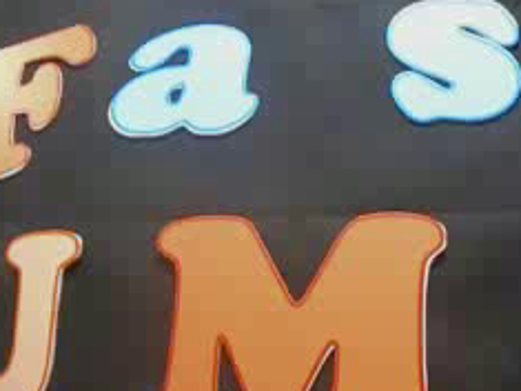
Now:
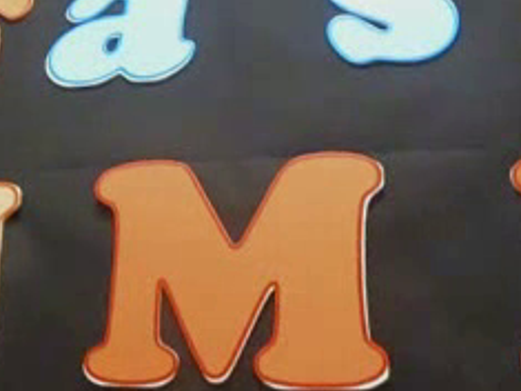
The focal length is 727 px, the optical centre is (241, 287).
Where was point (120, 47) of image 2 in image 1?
[184, 98]
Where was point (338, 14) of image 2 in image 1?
[401, 70]
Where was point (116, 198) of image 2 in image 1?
[177, 252]
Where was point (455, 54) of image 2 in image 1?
[518, 113]
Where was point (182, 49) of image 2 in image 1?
[246, 103]
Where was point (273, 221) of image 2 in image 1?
[334, 280]
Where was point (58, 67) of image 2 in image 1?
[121, 116]
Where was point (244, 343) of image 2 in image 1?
out of view
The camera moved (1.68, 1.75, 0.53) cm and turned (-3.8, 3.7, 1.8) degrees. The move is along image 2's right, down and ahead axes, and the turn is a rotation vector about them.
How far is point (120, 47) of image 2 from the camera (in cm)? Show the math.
Same point in image 1: (184, 98)
Lens distortion: too large to triangulate
Estimated depth: about 101.0 cm
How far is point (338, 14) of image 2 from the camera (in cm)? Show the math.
Same point in image 1: (401, 70)
Lens distortion: too large to triangulate
Estimated depth: about 93.8 cm
